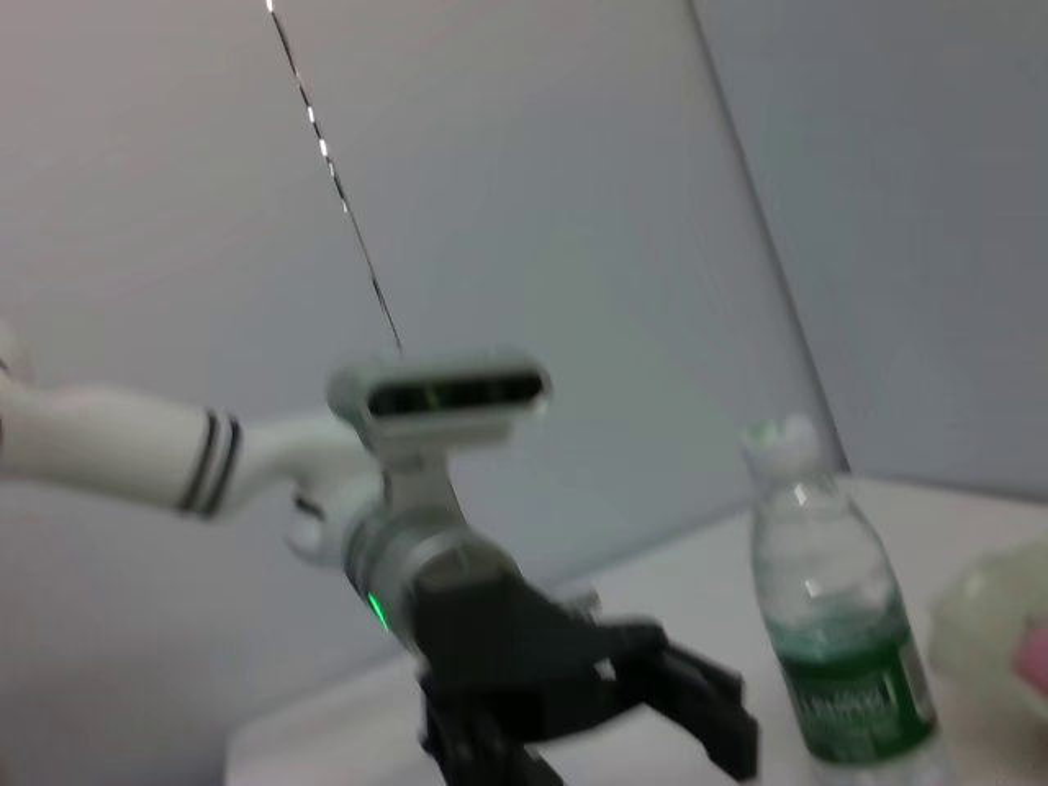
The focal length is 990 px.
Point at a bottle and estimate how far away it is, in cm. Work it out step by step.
Location: (835, 641)
Edge pixels: (766, 630), (898, 586)
Size in the image = sqrt((898 - 766)**2 + (630 - 586)**2) = 139 px
Real size ~ 5.9 cm
Distance from the camera = focal length * real size / size in the image = 990 * 5.9 / 139 = 42.0 cm
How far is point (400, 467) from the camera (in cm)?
47.0
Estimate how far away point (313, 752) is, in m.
0.719
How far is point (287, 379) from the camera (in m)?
0.834
